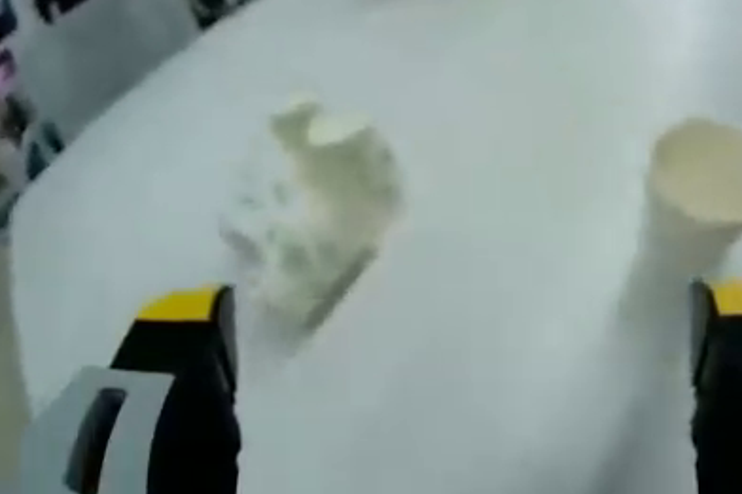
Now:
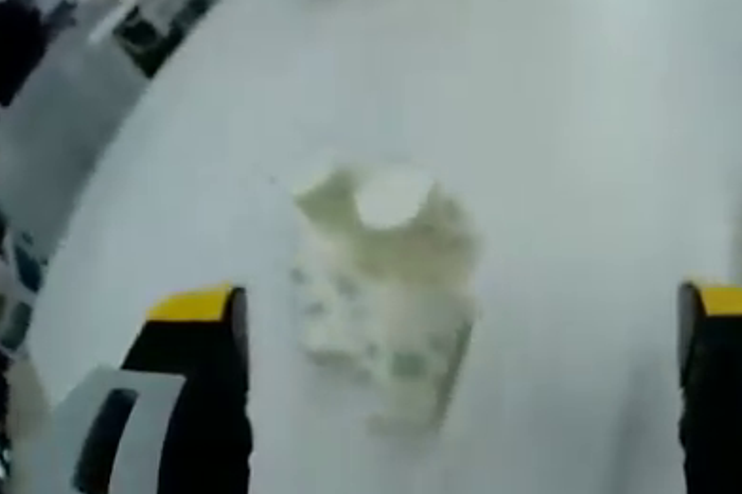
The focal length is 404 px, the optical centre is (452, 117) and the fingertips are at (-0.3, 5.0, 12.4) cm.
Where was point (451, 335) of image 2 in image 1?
[347, 252]
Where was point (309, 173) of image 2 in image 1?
[287, 102]
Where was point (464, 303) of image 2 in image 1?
[371, 241]
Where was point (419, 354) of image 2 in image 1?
[306, 250]
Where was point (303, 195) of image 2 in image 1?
[275, 117]
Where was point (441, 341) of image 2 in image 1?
[331, 249]
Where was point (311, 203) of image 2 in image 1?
[279, 124]
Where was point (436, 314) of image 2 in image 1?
[336, 227]
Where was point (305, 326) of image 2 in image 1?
[237, 214]
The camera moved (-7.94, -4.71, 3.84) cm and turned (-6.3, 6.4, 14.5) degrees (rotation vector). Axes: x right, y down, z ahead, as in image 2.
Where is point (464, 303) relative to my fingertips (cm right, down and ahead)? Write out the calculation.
Same point in image 1: (371, 241)
Lens distortion: small
With the camera's turn undone = (371, 241) rotated by (6.3, -6.4, -14.5) degrees = (355, 218)
Shift in x = 355 - 464 = -109 px
Pixels from centre = 355 - 452 = -97 px
Depth = (focal length · move right - pixels from centre · move ahead) / shift = (404 · (-7.94) - (-97) · 3.84) / (-109) = (-3207.76 - (-372.48)) / (-109) = -2835.28 / (-109) = 26.0 cm
Right of the camera ≈ 0.8 cm
Down from the camera ≈ 13.0 cm
Offset = (right, down, depth) - fingertips = (0.8, 13.0, 26.0) - (-0.3, 5.0, 12.4) = (1.1, 8.0, 13.6) cm
Between the fingers? no
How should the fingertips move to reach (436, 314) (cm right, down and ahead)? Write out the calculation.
Same point in image 1: (336, 227)
Lens distortion: noticeable, but triangulation still works here
With the camera's turn undone = (336, 227) rotated by (6.3, -6.4, -14.5) degrees = (316, 215)
Shift in x = 316 - 436 = -120 px
Pixels from centre = 316 - 452 = -136 px
Depth = (focal length · move right - pixels from centre · move ahead) / shift = (404 · (-7.94) - (-136) · 3.84) / (-120) = (-3207.76 - (-522.24)) / (-120) = -2685.52 / (-120) = 22.4 cm
Right of the camera ≈ -1.0 cm
Down from the camera ≈ 11.9 cm
Offset = (right, down, depth) - fingertips = (-1.0, 11.9, 22.4) - (-0.3, 5.0, 12.4) = (-0.7, 6.9, 10.0) cm
Between the fingers? no
